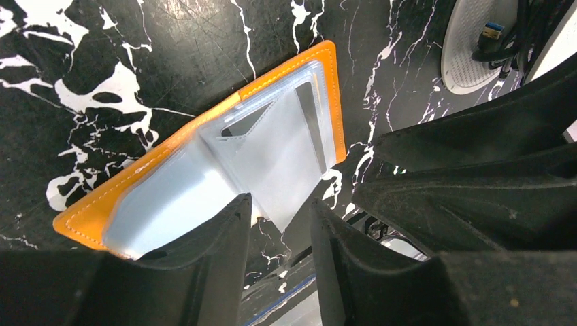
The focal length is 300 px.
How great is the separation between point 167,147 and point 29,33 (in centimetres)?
6.2

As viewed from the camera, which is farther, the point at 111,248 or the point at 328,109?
the point at 328,109

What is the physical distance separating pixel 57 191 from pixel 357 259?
129 millimetres

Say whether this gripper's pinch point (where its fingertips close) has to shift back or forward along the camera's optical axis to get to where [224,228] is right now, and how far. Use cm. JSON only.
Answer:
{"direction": "back", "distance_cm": 5.3}

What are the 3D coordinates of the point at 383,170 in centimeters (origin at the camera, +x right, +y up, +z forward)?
(10.6, -0.4, 31.0)

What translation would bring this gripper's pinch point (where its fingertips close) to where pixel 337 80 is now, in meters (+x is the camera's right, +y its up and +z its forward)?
(0.035, 0.068, 0.024)

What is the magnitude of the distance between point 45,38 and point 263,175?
0.12 meters

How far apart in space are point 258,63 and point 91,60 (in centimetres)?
7.1

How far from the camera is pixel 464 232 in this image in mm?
125

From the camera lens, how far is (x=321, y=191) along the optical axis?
0.26 meters

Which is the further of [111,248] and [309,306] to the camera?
[309,306]

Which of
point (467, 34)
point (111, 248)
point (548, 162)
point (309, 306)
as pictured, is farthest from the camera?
point (309, 306)

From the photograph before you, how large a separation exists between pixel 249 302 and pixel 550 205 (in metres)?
0.30

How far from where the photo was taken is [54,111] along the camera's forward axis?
0.11 meters

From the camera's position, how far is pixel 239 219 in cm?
10.9

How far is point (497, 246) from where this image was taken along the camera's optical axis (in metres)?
0.12

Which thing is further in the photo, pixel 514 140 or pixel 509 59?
pixel 509 59

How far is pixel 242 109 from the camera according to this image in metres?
0.14

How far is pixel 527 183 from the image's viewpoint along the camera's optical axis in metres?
0.10

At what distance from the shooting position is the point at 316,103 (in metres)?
0.17

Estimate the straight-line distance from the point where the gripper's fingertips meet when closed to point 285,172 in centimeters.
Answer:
4.1

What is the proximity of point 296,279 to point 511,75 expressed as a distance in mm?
360

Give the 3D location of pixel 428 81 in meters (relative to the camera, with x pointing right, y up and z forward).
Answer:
(0.124, 0.072, 0.249)

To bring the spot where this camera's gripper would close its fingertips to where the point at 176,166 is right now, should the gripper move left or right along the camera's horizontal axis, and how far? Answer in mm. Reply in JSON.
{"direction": "left", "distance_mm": 48}

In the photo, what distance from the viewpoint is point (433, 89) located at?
10.37 inches

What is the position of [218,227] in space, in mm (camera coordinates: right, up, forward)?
(-22, -21, 98)

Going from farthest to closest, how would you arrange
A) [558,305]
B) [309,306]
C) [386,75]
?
[309,306] → [386,75] → [558,305]
